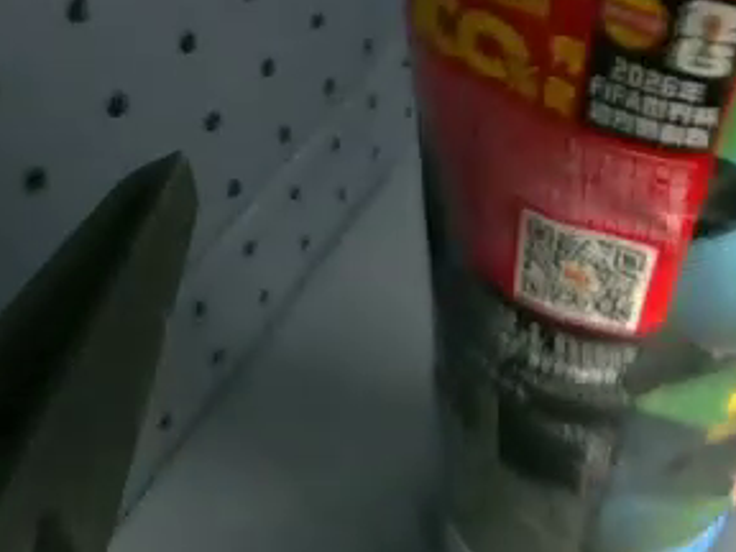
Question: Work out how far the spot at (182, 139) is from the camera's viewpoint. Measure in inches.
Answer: 8.5 in

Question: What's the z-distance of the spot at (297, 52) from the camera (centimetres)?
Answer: 24.6 cm

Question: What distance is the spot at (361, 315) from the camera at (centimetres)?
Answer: 28.6 cm

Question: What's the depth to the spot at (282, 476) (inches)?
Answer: 9.8 in

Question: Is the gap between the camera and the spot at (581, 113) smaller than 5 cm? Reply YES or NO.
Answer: NO

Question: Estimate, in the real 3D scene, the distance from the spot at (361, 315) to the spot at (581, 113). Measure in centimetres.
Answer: 21.1 cm

